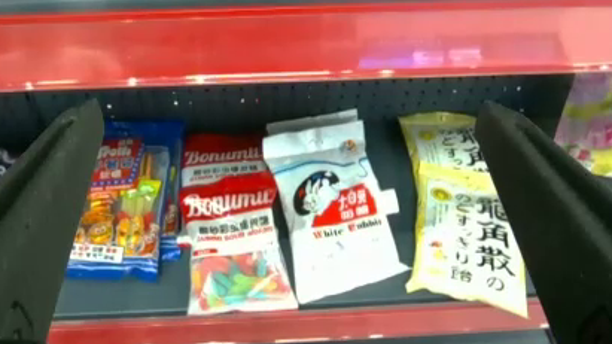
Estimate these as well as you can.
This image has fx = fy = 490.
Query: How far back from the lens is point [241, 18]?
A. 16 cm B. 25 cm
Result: B
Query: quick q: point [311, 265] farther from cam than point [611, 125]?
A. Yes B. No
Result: B
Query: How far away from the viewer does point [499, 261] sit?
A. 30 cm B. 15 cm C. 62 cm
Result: C
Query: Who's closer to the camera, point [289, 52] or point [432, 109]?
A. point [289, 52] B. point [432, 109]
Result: A
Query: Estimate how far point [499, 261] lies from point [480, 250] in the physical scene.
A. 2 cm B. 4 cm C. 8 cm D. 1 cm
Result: A
